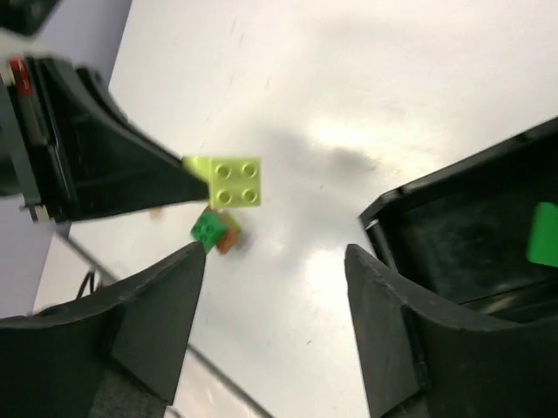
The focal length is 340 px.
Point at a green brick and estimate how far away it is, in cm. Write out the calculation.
Pixel: (207, 230)
Endpoints: (198, 219), (218, 239)
Span in pixels = √((218 − 198)² + (239 − 219)²) = 28 px
True span ≈ 3.7 cm
Distance = focal length × true span / span in pixels = 340 × 3.7 / 28 = 44.9 cm
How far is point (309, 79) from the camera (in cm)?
41.0
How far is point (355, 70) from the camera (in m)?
0.379
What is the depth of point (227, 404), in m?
0.445
